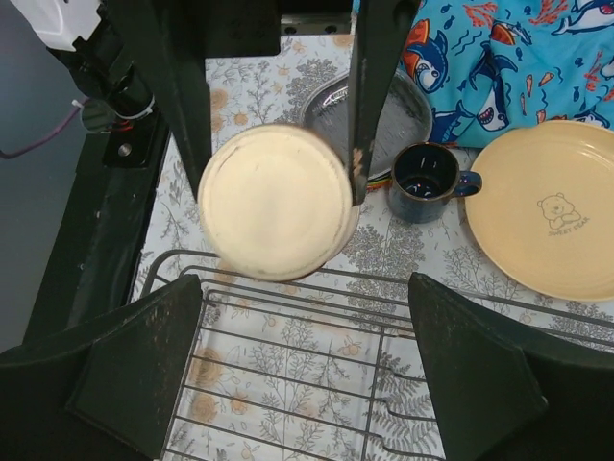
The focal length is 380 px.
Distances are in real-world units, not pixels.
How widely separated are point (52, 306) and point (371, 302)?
394 millimetres

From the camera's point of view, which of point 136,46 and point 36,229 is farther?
point 36,229

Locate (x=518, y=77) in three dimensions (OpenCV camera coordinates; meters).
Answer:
(0.228, -0.165, 0.403)

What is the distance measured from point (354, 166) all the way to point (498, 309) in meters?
0.303

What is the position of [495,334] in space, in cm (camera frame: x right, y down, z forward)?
(4.3, 2.4, 8.6)

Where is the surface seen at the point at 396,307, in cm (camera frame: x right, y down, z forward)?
(9.5, 8.2, 39.9)

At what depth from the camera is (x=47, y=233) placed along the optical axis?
507 millimetres

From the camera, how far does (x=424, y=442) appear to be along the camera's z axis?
0.353m

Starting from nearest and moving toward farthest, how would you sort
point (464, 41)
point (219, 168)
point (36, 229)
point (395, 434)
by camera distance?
1. point (219, 168)
2. point (395, 434)
3. point (464, 41)
4. point (36, 229)

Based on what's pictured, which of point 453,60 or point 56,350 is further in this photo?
point 453,60

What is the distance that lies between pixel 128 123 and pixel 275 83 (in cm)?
21.8

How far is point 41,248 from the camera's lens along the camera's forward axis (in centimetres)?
50.1

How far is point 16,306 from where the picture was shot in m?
0.477

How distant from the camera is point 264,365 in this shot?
1.318ft

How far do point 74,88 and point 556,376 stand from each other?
0.718 metres

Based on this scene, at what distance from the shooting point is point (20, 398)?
57 mm

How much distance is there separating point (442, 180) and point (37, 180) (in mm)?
552

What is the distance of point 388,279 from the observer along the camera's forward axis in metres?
0.409

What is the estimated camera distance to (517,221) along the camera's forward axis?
0.403m

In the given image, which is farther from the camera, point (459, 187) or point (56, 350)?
point (459, 187)

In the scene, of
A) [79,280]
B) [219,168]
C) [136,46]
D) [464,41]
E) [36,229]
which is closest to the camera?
[136,46]

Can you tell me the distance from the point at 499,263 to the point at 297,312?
21.5cm

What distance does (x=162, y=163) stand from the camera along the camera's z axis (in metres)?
0.519
